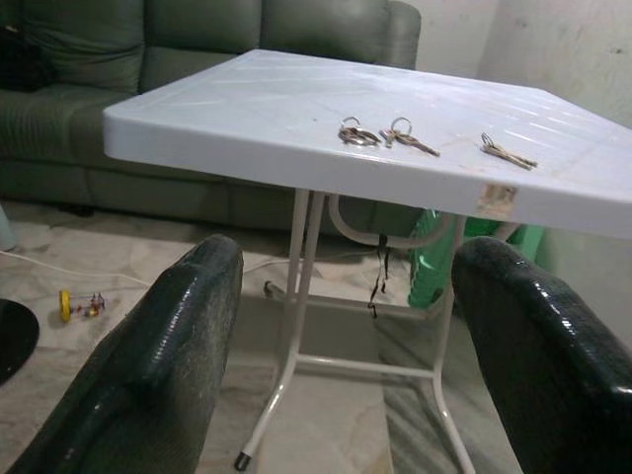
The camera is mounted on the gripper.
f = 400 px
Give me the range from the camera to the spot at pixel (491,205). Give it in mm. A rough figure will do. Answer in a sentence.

Seen from the camera, the spot at pixel (491,205) lies at a depth of 362mm.

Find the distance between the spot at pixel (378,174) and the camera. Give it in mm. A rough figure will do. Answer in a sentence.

The spot at pixel (378,174) appears at a camera distance of 353mm.

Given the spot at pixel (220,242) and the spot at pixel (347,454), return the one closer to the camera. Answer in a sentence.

The nearer to the camera, of the spot at pixel (220,242) and the spot at pixel (347,454), is the spot at pixel (220,242).

